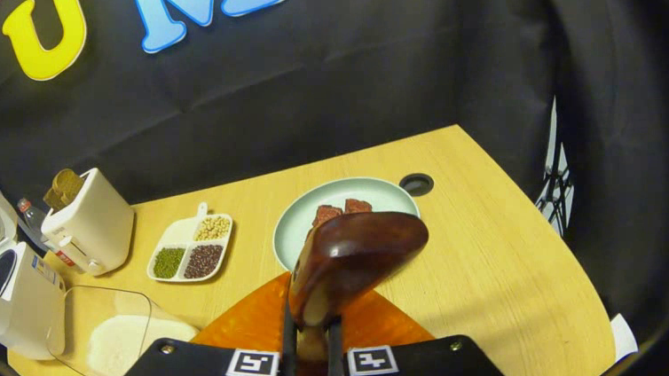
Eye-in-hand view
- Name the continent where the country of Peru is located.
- South America
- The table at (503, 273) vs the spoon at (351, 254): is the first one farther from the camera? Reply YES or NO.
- YES
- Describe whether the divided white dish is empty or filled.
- Filled with beans and grains
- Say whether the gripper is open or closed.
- The gripper is closed around a dark brown, glossy object.
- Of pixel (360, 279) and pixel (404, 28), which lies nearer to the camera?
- pixel (360, 279)
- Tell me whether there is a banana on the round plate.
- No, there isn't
